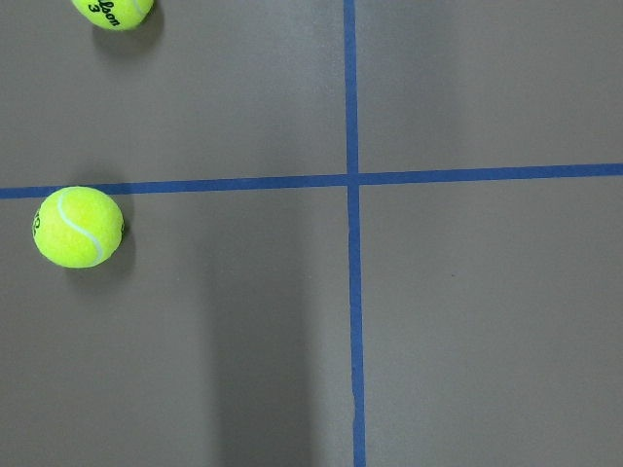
Query: In this picture, how far from the camera is pixel (471, 175)?
(A) 61.8 cm (B) 37.8 cm (C) 23.1 cm
Result: B
Query: Estimate the distance that separates pixel (22, 345) and pixel (202, 244).
(A) 19.5 cm (B) 10.1 cm
Result: A
Query: What's the range from the camera to pixel (495, 317)?
(A) 37.3 cm (B) 16.4 cm (C) 24.7 cm
Result: A
Query: Report the depth value at pixel (175, 405).
(A) 18.6 cm (B) 39.8 cm
Result: B
Query: Distance from camera to pixel (22, 345): does it exceed 70 cm?
(A) No (B) Yes
Result: A
Query: Give the depth of pixel (340, 123) relative to the camera.
(A) 78.3 cm (B) 110.9 cm (C) 39.0 cm (D) 55.3 cm
Result: C
